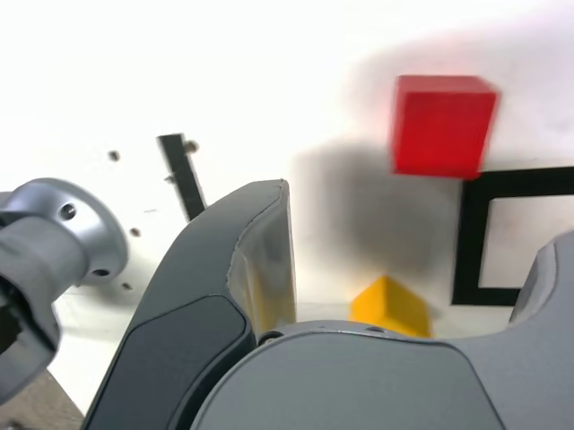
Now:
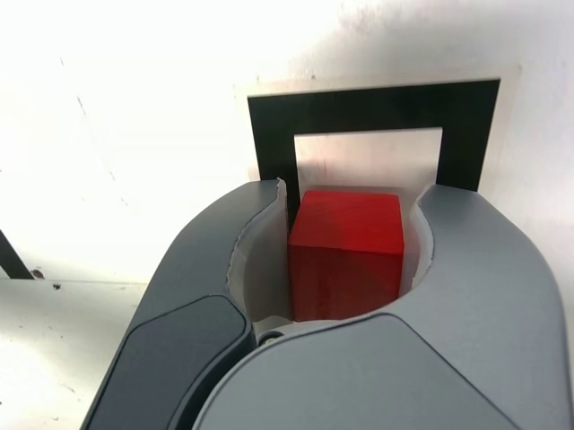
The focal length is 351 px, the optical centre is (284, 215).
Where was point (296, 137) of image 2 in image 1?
[493, 200]
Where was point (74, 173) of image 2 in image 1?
[304, 223]
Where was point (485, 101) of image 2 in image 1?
out of view
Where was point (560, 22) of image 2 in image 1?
out of view
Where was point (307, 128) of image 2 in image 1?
[503, 194]
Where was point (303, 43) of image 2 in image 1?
[514, 140]
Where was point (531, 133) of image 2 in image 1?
out of view
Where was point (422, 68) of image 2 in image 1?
out of view
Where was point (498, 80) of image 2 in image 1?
out of view
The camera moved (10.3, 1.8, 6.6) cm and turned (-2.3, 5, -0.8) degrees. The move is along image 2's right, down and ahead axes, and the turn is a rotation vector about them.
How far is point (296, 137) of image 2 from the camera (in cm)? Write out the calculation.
Same point in image 1: (493, 200)
Lens distortion: small
Without the rotation = (493, 200) rotated by (2.3, -5, 0.8) degrees = (454, 189)
Shift in x = 454 − 296 = 158 px
Pixels from centre = 454 − 284 = 170 px
Depth = (focal length × move right − pixels from centre × move ahead) / shift = (351 × 10.3 − 170 × 6.6) / 158 = (3615.3 − 1122) / 158 = 2493.3 / 158 = 15.8 cm
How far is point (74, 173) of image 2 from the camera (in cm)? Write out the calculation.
Same point in image 1: (304, 223)
Lens distortion: small
Without the rotation = (304, 223) rotated by (2.3, -5, 0.8) degrees = (273, 209)
Shift in x = 273 − 74 = 199 px
Pixels from centre = 273 − 284 = -11 px
Depth = (focal length × move right − pixels from centre × move ahead) / shift = (351 × 10.3 − (-11) × 6.6) / 199 = (3615.3 − (-72.6)) / 199 = 3687.9 / 199 = 18.5 cm
